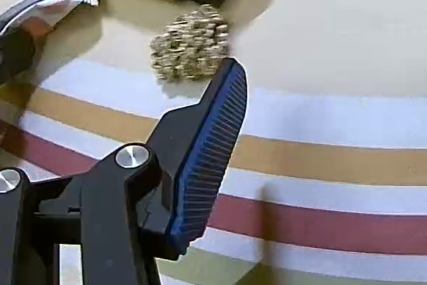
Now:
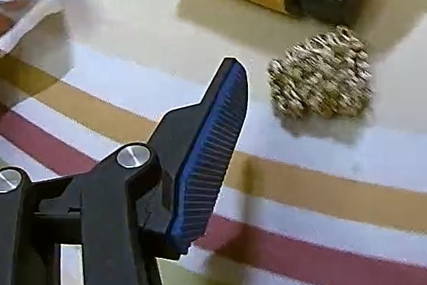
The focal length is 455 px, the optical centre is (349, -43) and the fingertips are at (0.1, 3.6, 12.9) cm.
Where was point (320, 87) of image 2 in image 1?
[184, 54]
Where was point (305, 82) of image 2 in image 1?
[174, 51]
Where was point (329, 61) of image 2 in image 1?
[191, 32]
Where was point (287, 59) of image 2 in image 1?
[163, 35]
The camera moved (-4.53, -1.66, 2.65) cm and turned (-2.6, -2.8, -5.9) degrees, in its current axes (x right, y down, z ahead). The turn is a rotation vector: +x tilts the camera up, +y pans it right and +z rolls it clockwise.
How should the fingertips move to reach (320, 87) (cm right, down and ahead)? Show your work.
In image 1: (184, 54)
Lens distortion: too large to triangulate
Depth by eye: about 13.0 cm
Right of the camera = (x - centre x) * depth / focal length = (320 - 349) * 13.0 / 455 = -0.8 cm
Down from the camera = (y - centre y) * depth / focal length = (87 - (-43)) * 13.0 / 455 = 3.7 cm
Offset = (right, down, depth) - fingertips = (-0.8, 3.7, 13.0) - (0.1, 3.6, 12.9) = (-0.9, 0.1, 0.1) cm
If I closed now, would that point be between the fingertips? yes
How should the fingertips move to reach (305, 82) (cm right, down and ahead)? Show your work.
In image 1: (174, 51)
Lens distortion: too large to triangulate
Depth by eye: about 13.1 cm
Right of the camera = (x - centre x) * depth / focal length = (305 - 349) * 13.1 / 455 = -1.3 cm
Down from the camera = (y - centre y) * depth / focal length = (82 - (-43)) * 13.1 / 455 = 3.6 cm
Offset = (right, down, depth) - fingertips = (-1.3, 3.6, 13.1) - (0.1, 3.6, 12.9) = (-1.4, 0.0, 0.2) cm
If I closed now, would that point be between the fingertips? yes
